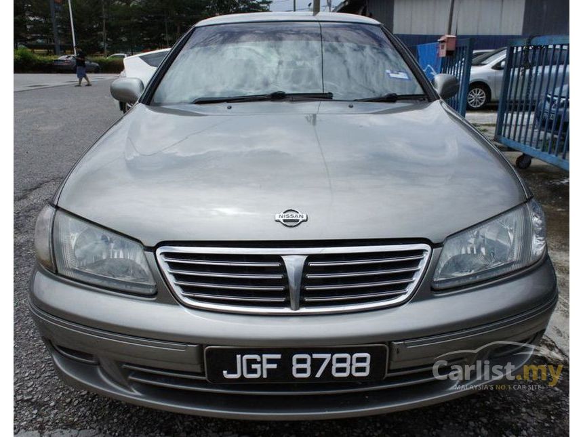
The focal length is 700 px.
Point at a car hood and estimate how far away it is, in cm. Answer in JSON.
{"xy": [291, 172], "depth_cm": 227.7}
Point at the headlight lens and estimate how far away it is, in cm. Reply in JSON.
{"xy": [492, 247], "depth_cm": 219.2}
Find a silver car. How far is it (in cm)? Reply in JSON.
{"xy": [290, 232], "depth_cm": 205.5}
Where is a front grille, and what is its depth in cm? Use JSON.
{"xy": [294, 276], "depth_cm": 204.0}
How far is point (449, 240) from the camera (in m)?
2.128
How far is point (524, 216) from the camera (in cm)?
226.7
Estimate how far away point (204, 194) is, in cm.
218.3
